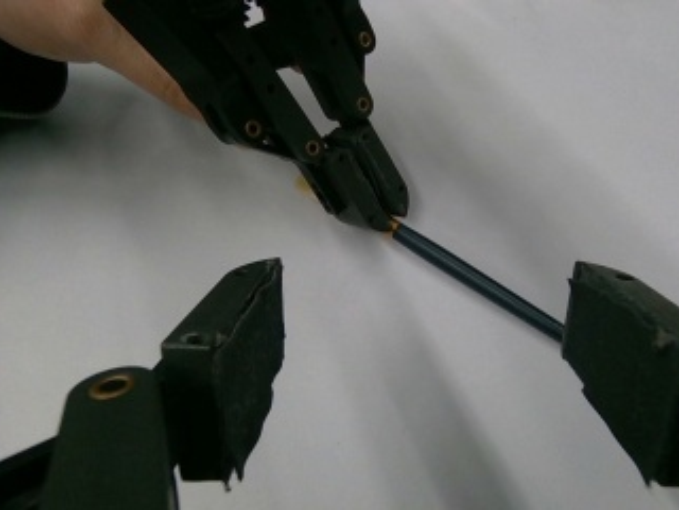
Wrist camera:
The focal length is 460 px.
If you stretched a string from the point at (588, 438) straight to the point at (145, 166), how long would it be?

235 mm

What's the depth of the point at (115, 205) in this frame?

238 mm

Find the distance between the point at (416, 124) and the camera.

225 mm

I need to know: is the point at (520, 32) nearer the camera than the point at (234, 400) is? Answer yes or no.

no

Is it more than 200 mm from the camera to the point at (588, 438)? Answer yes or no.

no

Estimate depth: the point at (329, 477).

150 mm

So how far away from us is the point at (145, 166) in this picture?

249 mm

